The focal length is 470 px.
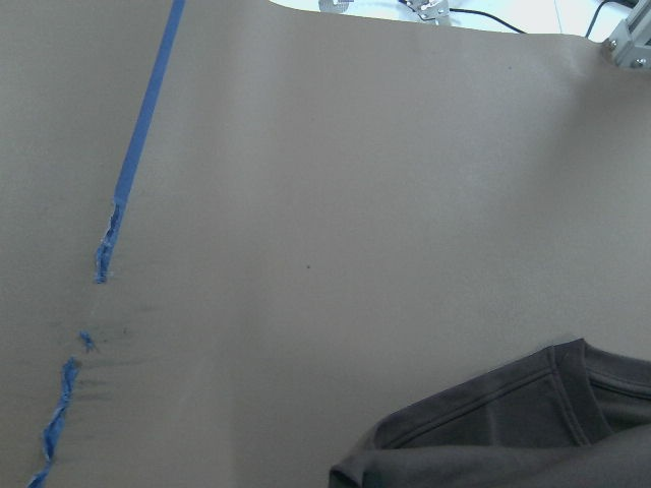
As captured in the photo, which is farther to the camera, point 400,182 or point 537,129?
point 537,129

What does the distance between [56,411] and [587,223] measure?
35.6 cm

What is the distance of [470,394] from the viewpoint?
0.275 metres

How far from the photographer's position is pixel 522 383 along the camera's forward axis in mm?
280

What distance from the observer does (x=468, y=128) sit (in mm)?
361

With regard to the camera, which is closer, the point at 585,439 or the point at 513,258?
the point at 585,439

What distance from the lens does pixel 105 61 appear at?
362mm

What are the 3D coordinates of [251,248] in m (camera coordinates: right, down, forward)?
(-0.048, 0.001, 0.306)

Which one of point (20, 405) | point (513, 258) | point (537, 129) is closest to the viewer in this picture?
point (20, 405)

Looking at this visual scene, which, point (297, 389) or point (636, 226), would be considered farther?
point (636, 226)

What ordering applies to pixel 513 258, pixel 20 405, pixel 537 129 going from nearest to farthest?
1. pixel 20 405
2. pixel 513 258
3. pixel 537 129

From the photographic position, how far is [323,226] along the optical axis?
31.6cm

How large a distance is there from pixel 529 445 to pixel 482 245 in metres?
0.125

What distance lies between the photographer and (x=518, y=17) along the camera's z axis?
572mm

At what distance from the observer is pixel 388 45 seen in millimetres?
391

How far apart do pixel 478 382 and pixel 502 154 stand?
0.565 feet

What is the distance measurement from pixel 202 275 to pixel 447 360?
15.8 cm

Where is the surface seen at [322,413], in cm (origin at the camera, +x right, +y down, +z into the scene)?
(-0.2, 9.4, 26.7)

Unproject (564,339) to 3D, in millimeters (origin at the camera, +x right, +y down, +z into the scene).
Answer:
(149, 58, 296)

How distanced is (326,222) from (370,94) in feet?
0.390

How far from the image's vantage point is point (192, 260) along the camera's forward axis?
299 millimetres

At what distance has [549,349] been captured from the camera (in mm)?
290

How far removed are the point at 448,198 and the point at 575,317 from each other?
0.112 meters
